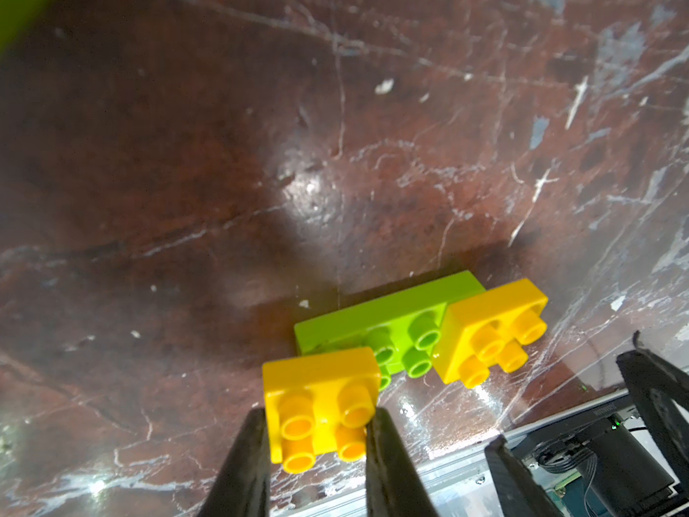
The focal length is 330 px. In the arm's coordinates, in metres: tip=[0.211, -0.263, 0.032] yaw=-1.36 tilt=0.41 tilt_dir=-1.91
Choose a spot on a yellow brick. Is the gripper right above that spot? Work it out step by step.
Yellow brick: pixel (321, 399)
Spot straight below the gripper: (297, 357)
Offset right in the picture ~ 0.000 m
Offset up in the picture ~ 0.015 m (measured in the arm's xy plane; from this camera angle, the point appears below the landing spot)
Picture right, in the arm's axes = (cos(yaw), sin(yaw)) = (cos(-1.36), sin(-1.36)) = (0.209, -0.978)
Picture up, in the arm's axes = (-sin(yaw), cos(yaw)) = (0.978, 0.209)
Move = offset right * picture right + offset up * picture up = 0.000 * (0.209, -0.978) + 0.015 * (0.978, 0.209) = (0.015, 0.003) m
New position = tip + move = (0.211, -0.263) + (0.015, 0.003) = (0.226, -0.260) m
Distance to move = sqrt(0.015**2 + 0.003**2) = 0.015 m
Lined up (within 0.02 m)? 0.015 < 0.02, so yes
